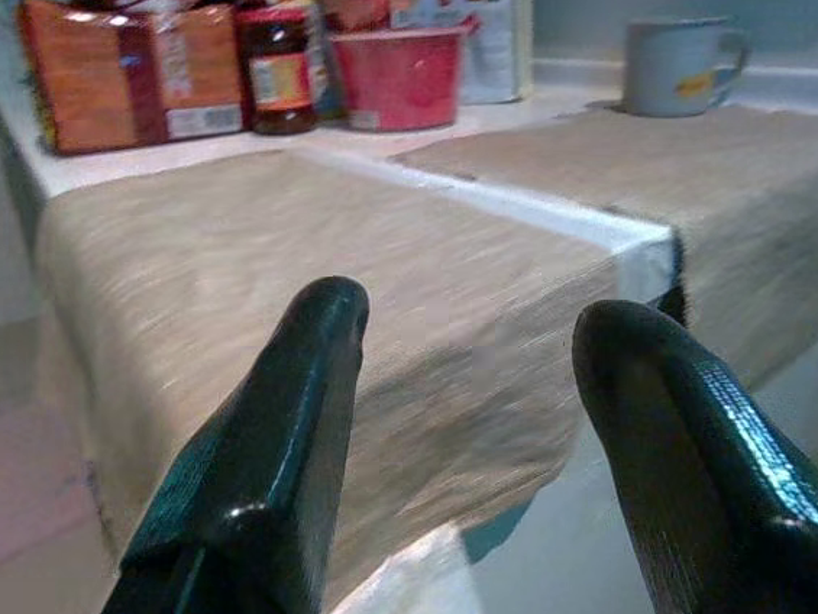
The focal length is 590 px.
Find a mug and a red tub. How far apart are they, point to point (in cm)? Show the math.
Mug: at (675, 80), depth ≈ 51.8 cm
Red tub: at (423, 80), depth ≈ 52.0 cm
Gap across the image ≈ 22.3 cm
Depth gap = 52.0 − 51.8 = 0.2 cm
Distance = √(gap across the image² + depth gap²) = √(22.3² + 0.2²) = 22.3 cm
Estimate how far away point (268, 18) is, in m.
0.517
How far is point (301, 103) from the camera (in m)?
0.553
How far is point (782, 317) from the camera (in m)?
0.432
